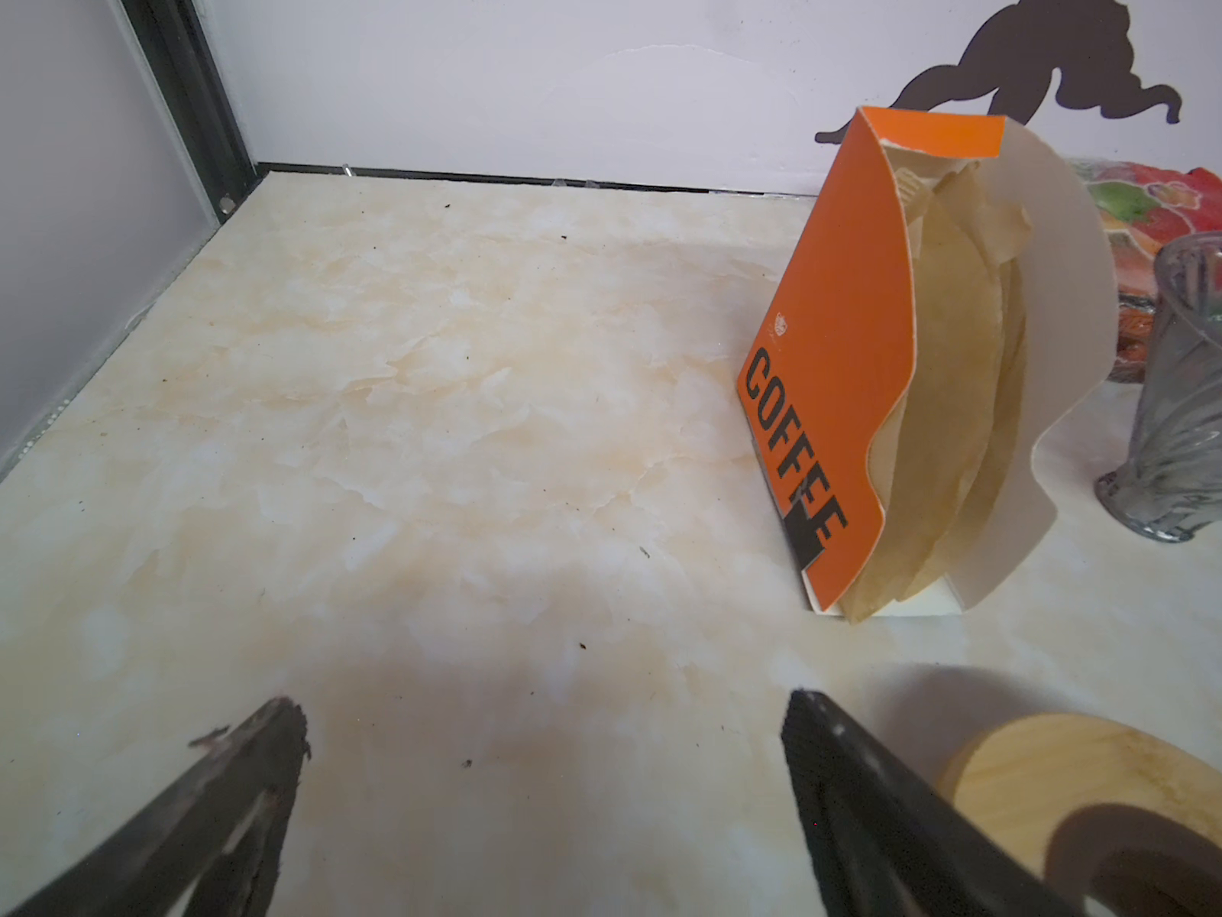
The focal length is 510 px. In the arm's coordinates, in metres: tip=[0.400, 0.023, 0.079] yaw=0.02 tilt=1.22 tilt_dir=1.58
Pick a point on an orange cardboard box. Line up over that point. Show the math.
Orange cardboard box: pixel (824, 377)
Going straight down, the gripper lands at: (532, 809)
Gap right in the picture ~ 0.101 m
Gap up in the picture ~ 0.108 m
Picture right, in the arm's axes = (cos(yaw), sin(yaw)) = (cos(0.02), sin(0.02)) = (1.000, 0.020)
Picture up, in the arm's axes = (-sin(yaw), cos(yaw)) = (-0.020, 1.000)
Move = gap right * picture right + gap up * picture up = 0.101 * (1.000, 0.020) + 0.108 * (-0.020, 1.000) = (0.099, 0.110) m
New position = tip + move = (0.400, 0.023) + (0.099, 0.110) = (0.499, 0.133) m
Distance to move = sqrt(0.099**2 + 0.110**2) = 0.148 m
Already lined up (within 0.02 m)? 0.148 >= 0.02, so no
